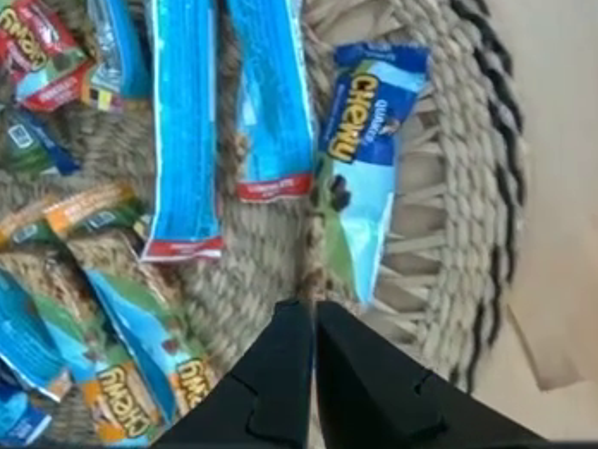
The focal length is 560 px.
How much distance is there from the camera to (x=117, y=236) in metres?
0.232

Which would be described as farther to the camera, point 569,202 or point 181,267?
point 181,267

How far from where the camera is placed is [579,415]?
224mm

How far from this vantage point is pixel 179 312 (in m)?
0.232

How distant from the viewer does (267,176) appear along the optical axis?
22.4cm

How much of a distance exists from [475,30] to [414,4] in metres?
0.025

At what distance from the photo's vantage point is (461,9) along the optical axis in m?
0.220

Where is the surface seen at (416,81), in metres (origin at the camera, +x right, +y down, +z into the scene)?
(0.043, -0.052, 0.207)

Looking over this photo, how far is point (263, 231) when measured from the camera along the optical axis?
24.3 centimetres

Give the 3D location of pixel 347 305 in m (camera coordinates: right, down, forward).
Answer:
(0.019, 0.031, 0.218)

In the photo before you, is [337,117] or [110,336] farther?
[110,336]

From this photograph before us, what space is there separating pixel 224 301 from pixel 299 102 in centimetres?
9.4

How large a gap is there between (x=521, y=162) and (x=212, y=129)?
0.123 m

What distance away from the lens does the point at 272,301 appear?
0.799 feet

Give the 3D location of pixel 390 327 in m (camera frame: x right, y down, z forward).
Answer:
(0.038, 0.043, 0.234)

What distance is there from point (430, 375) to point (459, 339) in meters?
0.162

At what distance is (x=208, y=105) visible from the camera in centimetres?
22.6

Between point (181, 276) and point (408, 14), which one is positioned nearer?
point (408, 14)

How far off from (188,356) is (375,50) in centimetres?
14.2

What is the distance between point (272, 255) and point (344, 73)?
8.1cm

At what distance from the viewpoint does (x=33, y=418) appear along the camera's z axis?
25.4 centimetres
